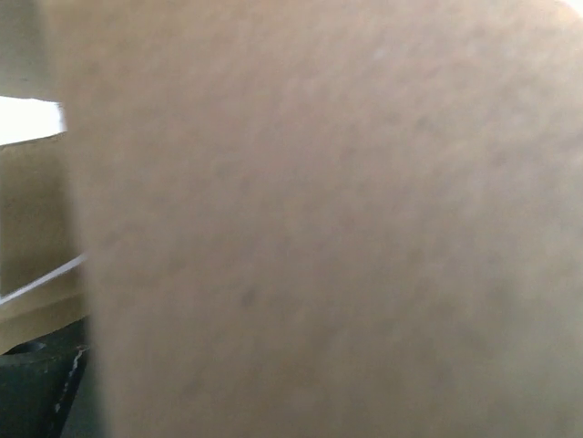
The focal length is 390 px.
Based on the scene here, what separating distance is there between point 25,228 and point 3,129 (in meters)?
0.033

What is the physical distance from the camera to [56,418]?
5.9 cm

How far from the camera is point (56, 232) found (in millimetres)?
127

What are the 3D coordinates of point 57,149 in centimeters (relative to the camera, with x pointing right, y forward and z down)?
(-7.6, 12.5, -2.3)

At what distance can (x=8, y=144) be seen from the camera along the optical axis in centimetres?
12.2

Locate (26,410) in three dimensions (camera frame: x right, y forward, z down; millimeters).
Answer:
(-37, 53, 27)

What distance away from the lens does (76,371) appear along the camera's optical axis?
0.064m

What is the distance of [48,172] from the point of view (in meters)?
0.124

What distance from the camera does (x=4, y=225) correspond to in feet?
0.395

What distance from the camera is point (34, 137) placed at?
128 millimetres

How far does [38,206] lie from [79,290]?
0.099ft

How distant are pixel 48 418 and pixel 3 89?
108 mm

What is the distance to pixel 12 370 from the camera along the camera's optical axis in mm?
49

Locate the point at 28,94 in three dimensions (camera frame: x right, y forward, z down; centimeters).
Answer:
(-8.5, 12.5, -4.0)

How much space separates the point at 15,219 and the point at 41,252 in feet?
0.042

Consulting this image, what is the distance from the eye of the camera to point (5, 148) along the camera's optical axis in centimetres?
12.1
